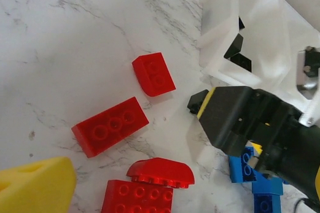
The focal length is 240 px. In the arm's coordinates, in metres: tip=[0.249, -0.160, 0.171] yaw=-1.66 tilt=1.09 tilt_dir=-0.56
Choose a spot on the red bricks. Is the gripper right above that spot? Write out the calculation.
Red bricks: pixel (111, 126)
Spot straight below the gripper: (74, 182)
Offset right in the image ~ 0.017 m
Offset up in the image ~ 0.049 m
Image right, in the arm's axes = (cos(yaw), sin(yaw)) = (cos(-1.66), sin(-1.66)) = (-0.089, -0.996)
Image up, in the arm's axes = (-sin(yaw), cos(yaw)) = (0.996, -0.089)
Move = offset right * image right + offset up * image up = 0.017 * (-0.089, -0.996) + 0.049 * (0.996, -0.089) = (0.047, -0.021) m
New position = tip + move = (0.249, -0.160) + (0.047, -0.021) = (0.296, -0.181) m
Distance to move = sqrt(0.047**2 + (-0.021)**2) = 0.051 m
Lined up (within 0.02 m)? 0.051 >= 0.02, so no
